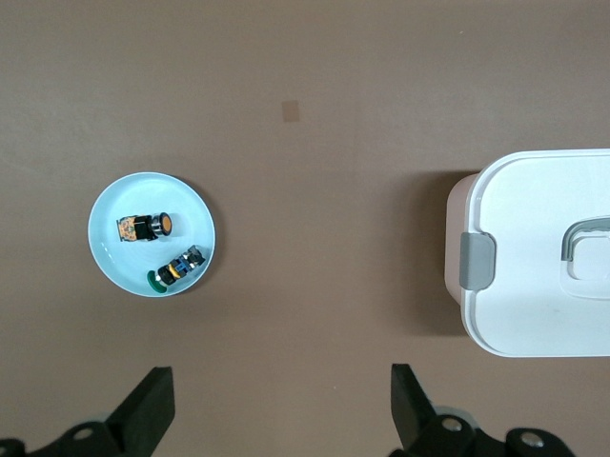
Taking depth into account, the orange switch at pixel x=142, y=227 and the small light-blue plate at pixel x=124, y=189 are 69 mm apart.
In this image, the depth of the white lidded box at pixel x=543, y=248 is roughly 407 mm.
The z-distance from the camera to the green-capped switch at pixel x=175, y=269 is 524 mm.
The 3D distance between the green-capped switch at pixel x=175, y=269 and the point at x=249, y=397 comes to 242 mm.
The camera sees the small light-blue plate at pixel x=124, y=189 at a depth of 541 mm.
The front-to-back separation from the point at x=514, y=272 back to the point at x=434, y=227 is 146 mm.
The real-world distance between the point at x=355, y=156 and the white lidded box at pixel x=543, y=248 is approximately 267 mm.
